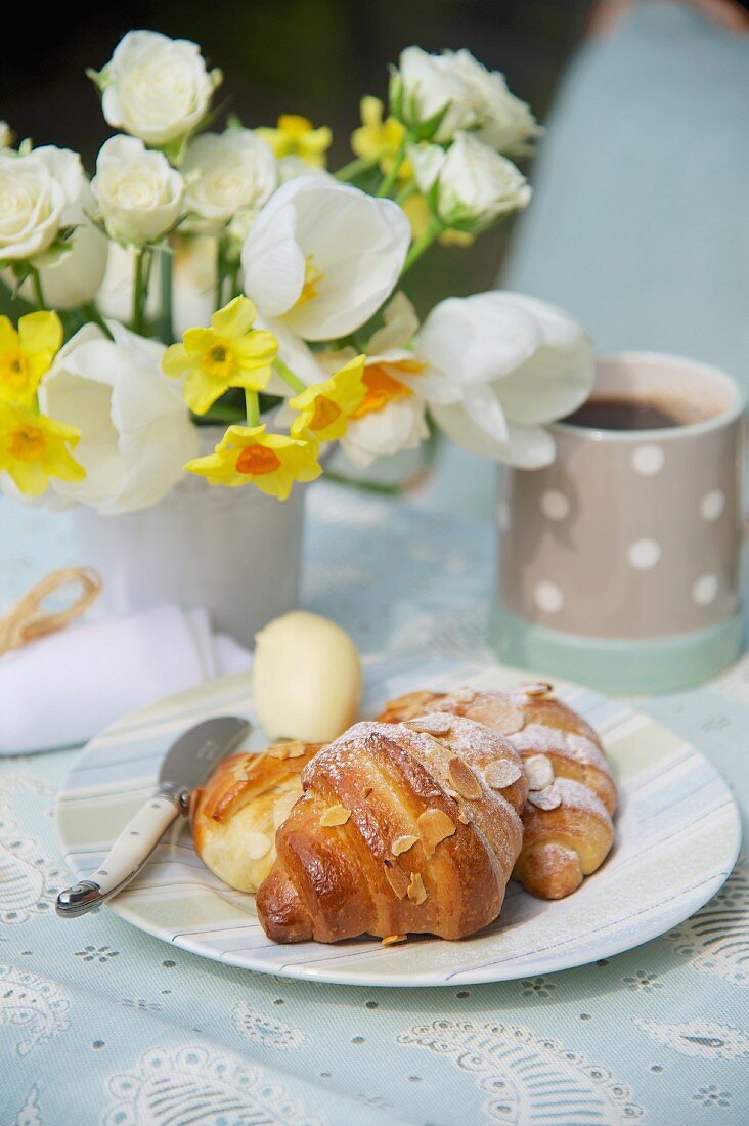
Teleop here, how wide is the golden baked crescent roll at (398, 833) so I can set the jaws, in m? 0.065m.
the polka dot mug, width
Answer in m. 0.091m.
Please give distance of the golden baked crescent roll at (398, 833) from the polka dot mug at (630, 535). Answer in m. 0.197m.
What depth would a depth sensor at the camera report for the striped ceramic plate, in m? 0.510m.
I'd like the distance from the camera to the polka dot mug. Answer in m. 0.654m.
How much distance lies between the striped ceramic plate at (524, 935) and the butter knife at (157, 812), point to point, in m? 0.121m.
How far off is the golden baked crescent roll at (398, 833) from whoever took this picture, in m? 0.500m.
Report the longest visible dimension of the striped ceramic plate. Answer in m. 0.200m.
